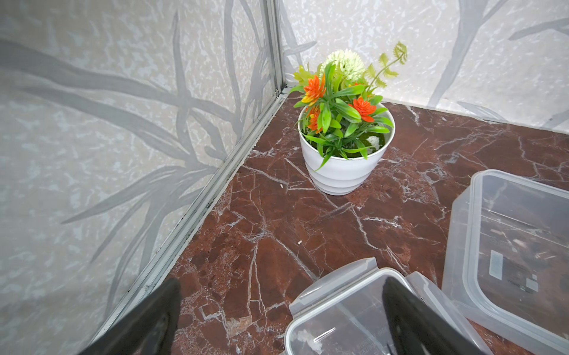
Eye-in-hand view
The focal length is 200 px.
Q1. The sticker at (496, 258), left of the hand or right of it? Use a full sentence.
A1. The sticker at (496, 258) lies to the gripper's right.

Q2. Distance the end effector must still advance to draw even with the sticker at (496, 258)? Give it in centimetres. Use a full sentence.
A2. The gripper's remaining advance to be level with the sticker at (496, 258) is 13.1 centimetres.

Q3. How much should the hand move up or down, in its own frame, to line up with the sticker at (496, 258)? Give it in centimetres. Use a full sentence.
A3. The TCP, moving up or down in the gripper frame to center on the sticker at (496, 258), needs to go 12.6 centimetres down.

